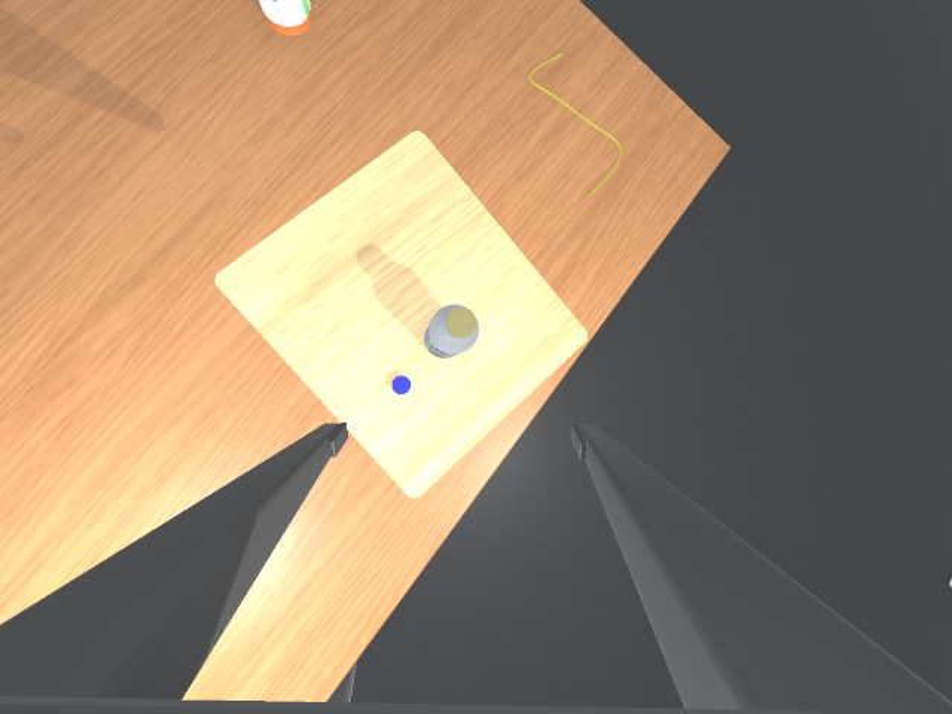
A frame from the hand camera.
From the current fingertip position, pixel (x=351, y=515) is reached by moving 16.3 cm left, 27.9 cm down and 29.7 cm forward.
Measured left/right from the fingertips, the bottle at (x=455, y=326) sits 1.7 cm left.
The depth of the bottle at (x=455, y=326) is 39.5 cm.
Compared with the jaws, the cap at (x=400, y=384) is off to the left.
